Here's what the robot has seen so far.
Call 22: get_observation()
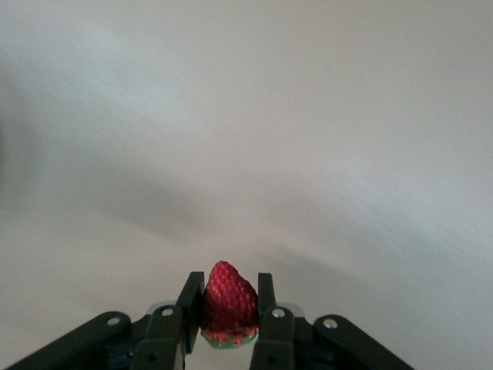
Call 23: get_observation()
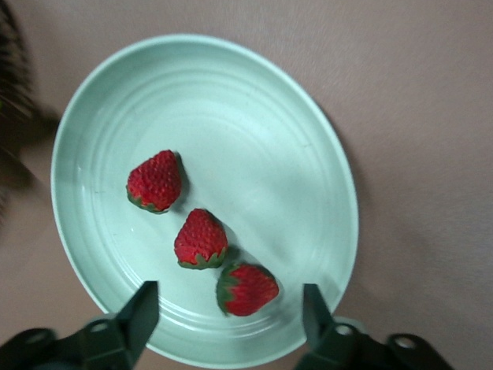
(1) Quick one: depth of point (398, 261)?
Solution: 169 millimetres.
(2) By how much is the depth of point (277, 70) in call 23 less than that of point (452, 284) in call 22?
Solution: 105 millimetres.
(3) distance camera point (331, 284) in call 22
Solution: 254 millimetres.
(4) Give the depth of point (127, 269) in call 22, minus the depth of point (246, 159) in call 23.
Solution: 74 millimetres.
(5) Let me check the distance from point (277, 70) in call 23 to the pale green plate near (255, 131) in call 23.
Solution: 38 millimetres.
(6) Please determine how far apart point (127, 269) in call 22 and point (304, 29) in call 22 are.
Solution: 242 millimetres.
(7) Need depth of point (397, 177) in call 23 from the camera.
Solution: 162 millimetres.
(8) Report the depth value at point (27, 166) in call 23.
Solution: 251 millimetres.
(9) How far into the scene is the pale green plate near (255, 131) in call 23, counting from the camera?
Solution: 174 millimetres.
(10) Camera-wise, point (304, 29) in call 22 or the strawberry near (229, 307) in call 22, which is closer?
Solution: The strawberry near (229, 307) in call 22.
